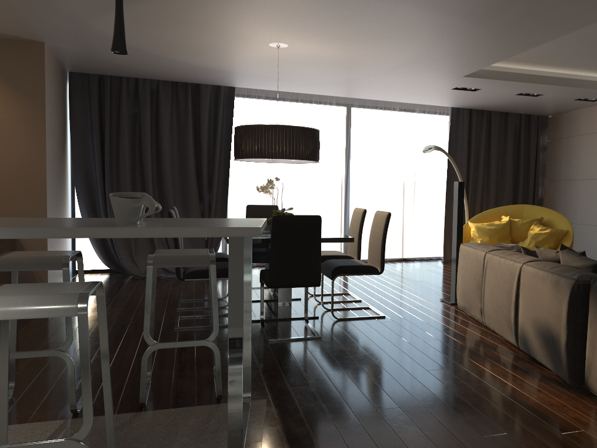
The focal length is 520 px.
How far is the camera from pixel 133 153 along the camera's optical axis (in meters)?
7.00

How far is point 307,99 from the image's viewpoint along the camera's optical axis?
779 centimetres

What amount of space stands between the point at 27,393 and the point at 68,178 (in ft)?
13.9

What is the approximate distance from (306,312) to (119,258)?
329cm

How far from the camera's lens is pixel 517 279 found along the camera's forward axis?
3625 millimetres

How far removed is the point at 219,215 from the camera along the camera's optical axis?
743 cm

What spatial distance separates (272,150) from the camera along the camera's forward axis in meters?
4.55

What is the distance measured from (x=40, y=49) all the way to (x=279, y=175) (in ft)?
11.5

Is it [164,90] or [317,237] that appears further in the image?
[164,90]

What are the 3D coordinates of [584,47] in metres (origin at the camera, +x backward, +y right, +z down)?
(-5.09, 2.97, -1.83)

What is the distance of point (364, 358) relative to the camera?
3.55 metres

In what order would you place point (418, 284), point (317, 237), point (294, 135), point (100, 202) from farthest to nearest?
point (100, 202)
point (418, 284)
point (294, 135)
point (317, 237)

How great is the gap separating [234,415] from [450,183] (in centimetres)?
676

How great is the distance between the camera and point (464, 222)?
27.6 ft

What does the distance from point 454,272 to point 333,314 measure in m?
1.52

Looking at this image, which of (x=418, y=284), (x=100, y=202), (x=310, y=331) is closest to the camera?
(x=310, y=331)

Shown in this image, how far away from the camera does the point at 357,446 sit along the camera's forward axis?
2344 millimetres

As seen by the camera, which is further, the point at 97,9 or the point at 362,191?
the point at 362,191

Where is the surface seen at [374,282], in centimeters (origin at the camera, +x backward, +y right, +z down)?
(-649, 97, 74)

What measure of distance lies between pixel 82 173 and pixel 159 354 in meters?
3.96

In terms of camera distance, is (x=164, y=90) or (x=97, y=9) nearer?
(x=97, y=9)

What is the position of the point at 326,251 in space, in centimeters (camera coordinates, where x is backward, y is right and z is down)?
(-559, 31, 30)

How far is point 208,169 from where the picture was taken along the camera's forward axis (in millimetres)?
7329
